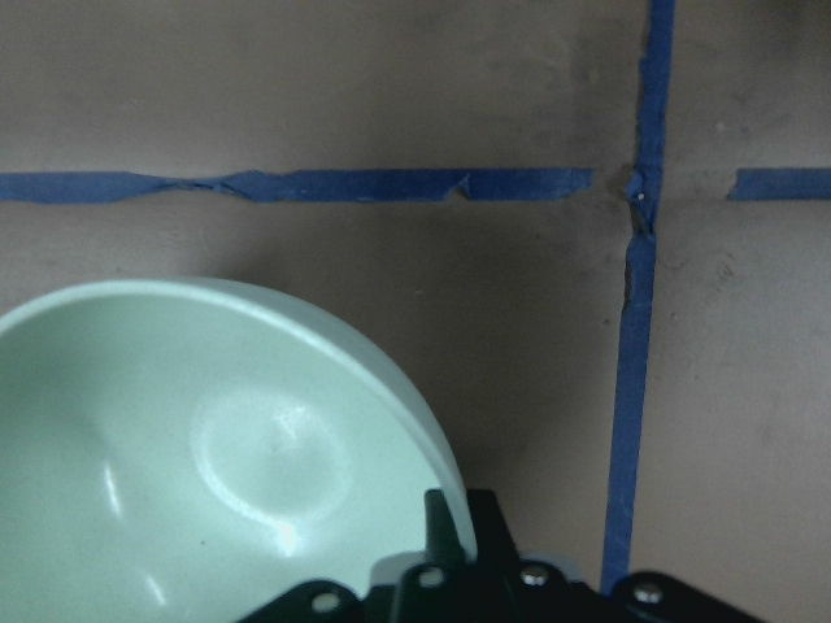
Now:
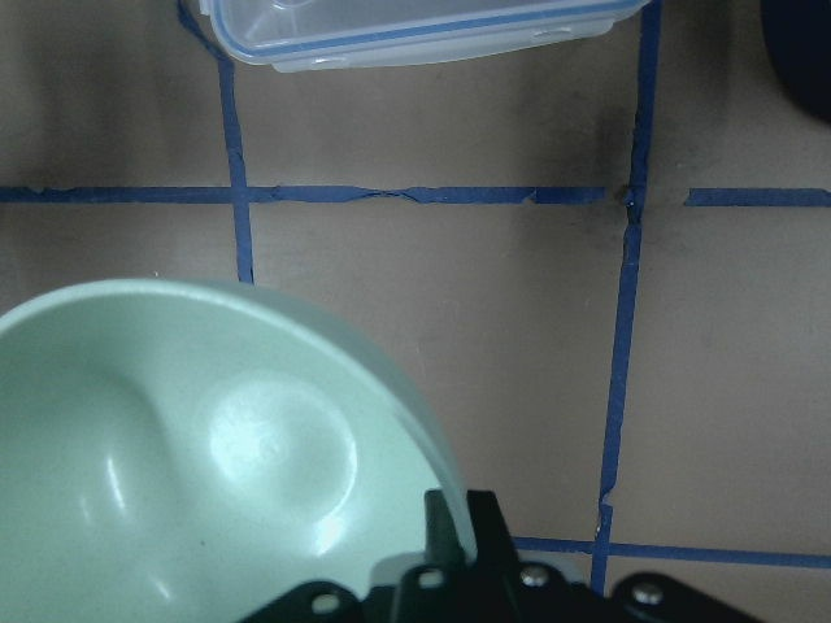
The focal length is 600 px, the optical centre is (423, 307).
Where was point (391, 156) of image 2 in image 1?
[195, 112]
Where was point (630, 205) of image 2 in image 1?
[637, 200]
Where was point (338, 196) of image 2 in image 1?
[97, 190]
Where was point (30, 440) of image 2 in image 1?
out of view
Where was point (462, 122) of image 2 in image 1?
[327, 47]
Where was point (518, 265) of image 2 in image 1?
[441, 312]
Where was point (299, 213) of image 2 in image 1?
[25, 224]
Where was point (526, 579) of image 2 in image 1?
on the gripper
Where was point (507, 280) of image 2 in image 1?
[421, 341]
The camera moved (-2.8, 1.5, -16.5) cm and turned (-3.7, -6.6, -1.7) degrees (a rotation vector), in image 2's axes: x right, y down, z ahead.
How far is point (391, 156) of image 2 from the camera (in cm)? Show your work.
Same point in image 1: (195, 112)
Lens distortion: small
Corrected for the turn = (195, 112) rotated by (3.7, 6.6, 1.7) degrees = (273, 70)
Shift in x = 273 - 391 = -118 px
Pixels from centre = 273 - 423 = -150 px
Depth = (focal length × move right - pixels from centre × move ahead) / shift = (600 × (-2.8) - (-150) × (-16.5)) / (-118) = (-1680 - 2475) / (-118) = -4155 / (-118) = 35.2 cm
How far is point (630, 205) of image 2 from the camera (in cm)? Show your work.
Same point in image 1: (637, 200)
Lens distortion: small
Corrected for the turn = (637, 200) rotated by (3.7, 6.6, 1.7) degrees = (726, 161)
Shift in x = 726 - 630 = 96 px
Pixels from centre = 726 - 423 = 303 px
Depth = (focal length × move right - pixels from centre × move ahead) / shift = (600 × (-2.8) - 303 × (-16.5)) / 96 = (-1680 - (-4999.5)) / 96 = 3319.5 / 96 = 34.6 cm
